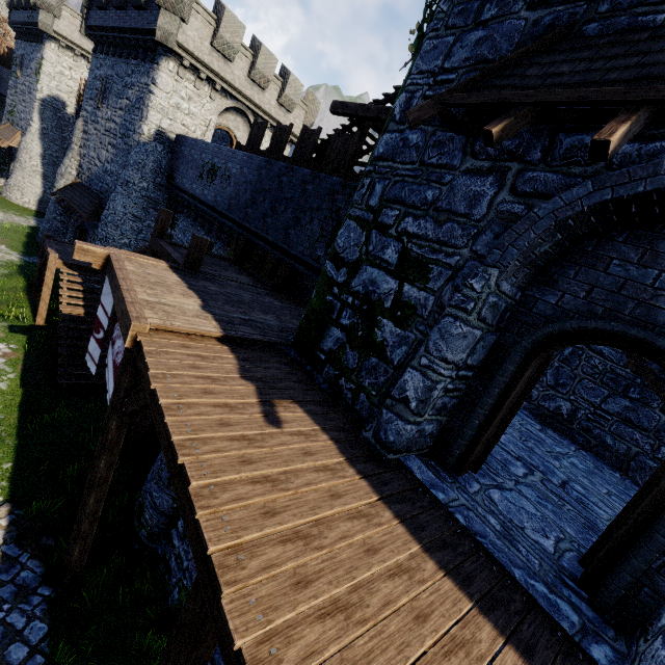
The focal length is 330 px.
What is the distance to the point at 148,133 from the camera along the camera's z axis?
18094 millimetres

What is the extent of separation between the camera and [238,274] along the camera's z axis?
1133cm

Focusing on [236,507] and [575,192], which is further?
[575,192]

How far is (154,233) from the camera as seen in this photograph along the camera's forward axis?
1079cm

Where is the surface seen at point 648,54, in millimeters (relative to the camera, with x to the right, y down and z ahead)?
(2970, -2609, 3121)

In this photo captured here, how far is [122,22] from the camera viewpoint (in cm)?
1850

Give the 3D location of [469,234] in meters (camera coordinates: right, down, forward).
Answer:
(1.85, -1.33, 4.51)

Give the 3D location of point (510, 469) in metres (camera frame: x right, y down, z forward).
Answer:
(3.28, 2.52, 6.12)

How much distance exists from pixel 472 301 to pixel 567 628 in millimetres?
3442

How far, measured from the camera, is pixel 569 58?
12.0 feet

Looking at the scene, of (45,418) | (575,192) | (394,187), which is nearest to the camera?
(575,192)

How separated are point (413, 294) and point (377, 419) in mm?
1945

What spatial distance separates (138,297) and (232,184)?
32.3 ft

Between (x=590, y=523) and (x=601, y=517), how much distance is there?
581mm

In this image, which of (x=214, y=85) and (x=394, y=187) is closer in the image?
(x=394, y=187)

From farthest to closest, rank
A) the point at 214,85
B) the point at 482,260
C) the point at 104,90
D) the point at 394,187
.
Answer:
1. the point at 104,90
2. the point at 214,85
3. the point at 394,187
4. the point at 482,260

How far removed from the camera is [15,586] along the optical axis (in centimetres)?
638

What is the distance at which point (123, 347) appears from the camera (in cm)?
721

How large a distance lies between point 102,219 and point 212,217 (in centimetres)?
815

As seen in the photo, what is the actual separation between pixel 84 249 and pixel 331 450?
6.95 meters

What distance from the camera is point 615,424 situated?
917 cm

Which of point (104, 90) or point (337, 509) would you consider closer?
point (337, 509)

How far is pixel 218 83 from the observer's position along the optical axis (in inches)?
749
